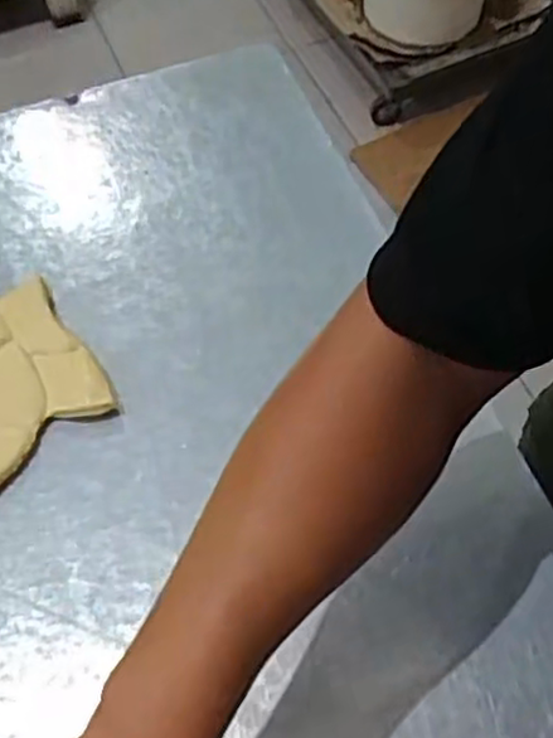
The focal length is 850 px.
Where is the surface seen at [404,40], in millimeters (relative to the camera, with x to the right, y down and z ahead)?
(264, -674, 1715)

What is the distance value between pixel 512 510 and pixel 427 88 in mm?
1415

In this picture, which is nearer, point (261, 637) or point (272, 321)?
point (261, 637)

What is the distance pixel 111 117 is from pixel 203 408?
0.293m

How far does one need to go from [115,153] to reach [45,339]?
0.617ft

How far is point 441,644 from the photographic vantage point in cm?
49.4

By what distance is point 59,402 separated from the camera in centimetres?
57.6

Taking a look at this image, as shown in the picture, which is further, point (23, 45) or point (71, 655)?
point (23, 45)

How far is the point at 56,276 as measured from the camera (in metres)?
0.642

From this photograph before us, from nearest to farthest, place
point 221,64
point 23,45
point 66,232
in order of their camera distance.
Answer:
1. point 66,232
2. point 221,64
3. point 23,45

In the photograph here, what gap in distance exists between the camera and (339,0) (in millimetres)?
1861

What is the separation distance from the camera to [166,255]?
647 mm

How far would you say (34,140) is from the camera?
2.322 feet

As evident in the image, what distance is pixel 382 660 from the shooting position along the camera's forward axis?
491 millimetres

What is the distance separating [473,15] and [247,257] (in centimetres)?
135.0

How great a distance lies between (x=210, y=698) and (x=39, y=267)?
40.3 centimetres

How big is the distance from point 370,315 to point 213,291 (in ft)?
0.914

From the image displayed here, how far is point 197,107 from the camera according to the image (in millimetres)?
725

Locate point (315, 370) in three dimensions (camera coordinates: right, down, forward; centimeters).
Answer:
(1.7, 0.1, 36.2)

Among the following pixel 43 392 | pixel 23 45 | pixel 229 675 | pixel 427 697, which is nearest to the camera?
pixel 229 675

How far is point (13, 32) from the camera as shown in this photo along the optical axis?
2021 millimetres

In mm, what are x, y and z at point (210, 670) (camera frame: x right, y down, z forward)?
(-26, 120, 341)
